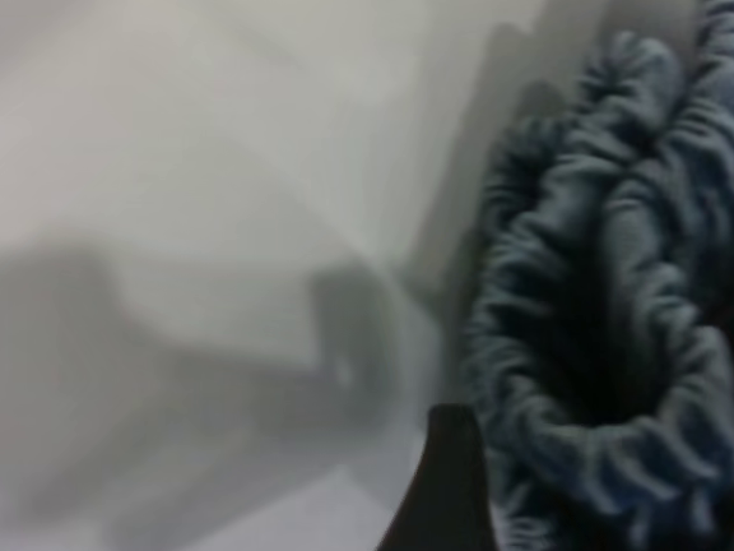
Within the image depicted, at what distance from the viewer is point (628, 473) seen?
0.340ft

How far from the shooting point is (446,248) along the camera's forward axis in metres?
0.14

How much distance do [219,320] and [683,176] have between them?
0.07 meters

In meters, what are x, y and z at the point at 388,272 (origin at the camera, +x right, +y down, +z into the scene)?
(0.003, -0.001, 0.126)

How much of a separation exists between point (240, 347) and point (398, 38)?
0.05 metres

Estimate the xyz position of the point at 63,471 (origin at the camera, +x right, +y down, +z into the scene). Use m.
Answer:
(-0.036, 0.023, 0.093)

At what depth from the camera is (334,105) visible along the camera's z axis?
11.3 centimetres

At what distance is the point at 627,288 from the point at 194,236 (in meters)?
0.06

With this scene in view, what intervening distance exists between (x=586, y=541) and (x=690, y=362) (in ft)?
0.13

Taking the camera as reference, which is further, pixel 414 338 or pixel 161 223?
pixel 414 338

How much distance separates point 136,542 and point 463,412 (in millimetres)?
51

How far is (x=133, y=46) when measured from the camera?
90 mm

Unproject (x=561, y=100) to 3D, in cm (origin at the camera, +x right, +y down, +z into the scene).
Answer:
(3.8, -3.4, 15.2)

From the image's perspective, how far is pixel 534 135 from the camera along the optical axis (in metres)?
0.13

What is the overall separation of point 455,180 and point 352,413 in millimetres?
43

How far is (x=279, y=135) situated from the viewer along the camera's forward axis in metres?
0.11

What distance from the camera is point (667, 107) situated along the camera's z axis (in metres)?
0.12

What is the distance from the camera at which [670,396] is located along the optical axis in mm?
102

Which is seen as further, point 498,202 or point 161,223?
point 498,202

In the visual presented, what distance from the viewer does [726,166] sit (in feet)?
0.41
